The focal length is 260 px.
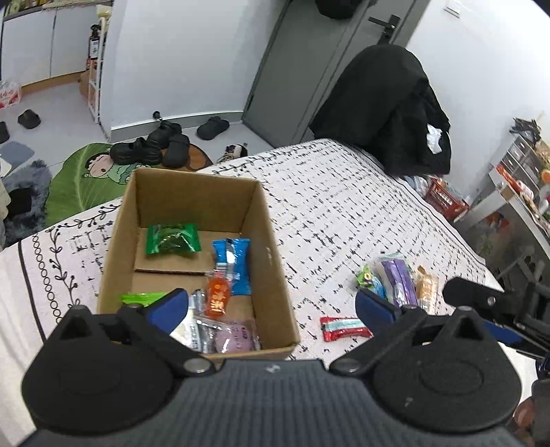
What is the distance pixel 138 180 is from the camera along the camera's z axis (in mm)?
255

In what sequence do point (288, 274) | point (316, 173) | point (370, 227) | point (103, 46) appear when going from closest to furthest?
1. point (288, 274)
2. point (370, 227)
3. point (316, 173)
4. point (103, 46)

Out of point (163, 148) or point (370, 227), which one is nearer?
point (370, 227)

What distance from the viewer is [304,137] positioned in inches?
54.08

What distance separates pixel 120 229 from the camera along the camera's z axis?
0.206 metres

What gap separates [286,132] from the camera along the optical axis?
1.441 m

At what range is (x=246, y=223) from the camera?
318mm

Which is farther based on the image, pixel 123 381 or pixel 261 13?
pixel 261 13

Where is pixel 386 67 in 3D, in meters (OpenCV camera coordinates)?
(0.319, -0.450, 0.556)

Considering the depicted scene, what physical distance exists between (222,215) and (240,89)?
1.417 m

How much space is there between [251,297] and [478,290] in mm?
234

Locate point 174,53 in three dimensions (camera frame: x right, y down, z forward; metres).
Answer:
(-0.478, -0.856, 0.963)

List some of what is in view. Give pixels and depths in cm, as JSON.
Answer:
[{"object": "green mat", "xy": [79, 179], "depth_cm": 82.9}, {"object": "black coat", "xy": [382, 110], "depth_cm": 58.3}, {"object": "green packet", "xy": [172, 239], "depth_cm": 27.7}, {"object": "open cardboard box", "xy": [272, 275], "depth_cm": 23.6}, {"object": "blue packet", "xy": [234, 265], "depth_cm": 28.4}, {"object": "bed cover", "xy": [344, 213], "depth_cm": 47.4}]

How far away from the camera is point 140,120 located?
3.665 ft

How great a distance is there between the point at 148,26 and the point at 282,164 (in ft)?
3.212

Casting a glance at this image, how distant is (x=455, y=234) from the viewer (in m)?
0.585

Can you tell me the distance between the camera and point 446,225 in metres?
0.596

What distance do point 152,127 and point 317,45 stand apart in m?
0.981
